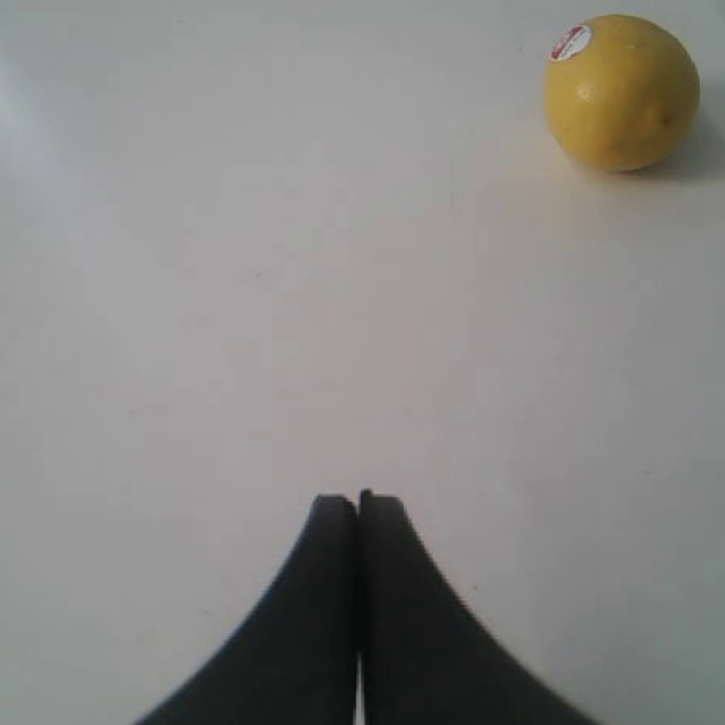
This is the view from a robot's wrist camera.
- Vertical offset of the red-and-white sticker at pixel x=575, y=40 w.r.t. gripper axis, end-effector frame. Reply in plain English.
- In the tool frame, the up-or-down offset from the tool line to the red-and-white sticker at pixel x=575, y=40 is 75 millimeters up.
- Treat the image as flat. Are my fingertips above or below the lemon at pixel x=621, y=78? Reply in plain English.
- The fingertips appear below the lemon at pixel x=621, y=78 in the image.
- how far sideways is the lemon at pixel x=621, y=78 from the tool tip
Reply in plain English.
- For the fingers to line up with the lemon at pixel x=621, y=78, the hand should shift 99 millimeters to the right.
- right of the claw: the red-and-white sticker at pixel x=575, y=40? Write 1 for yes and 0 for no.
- 1
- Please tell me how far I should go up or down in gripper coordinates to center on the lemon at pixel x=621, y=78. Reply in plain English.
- The gripper's vertical error to the lemon at pixel x=621, y=78, expressed in its own frame, is 62 millimeters up.
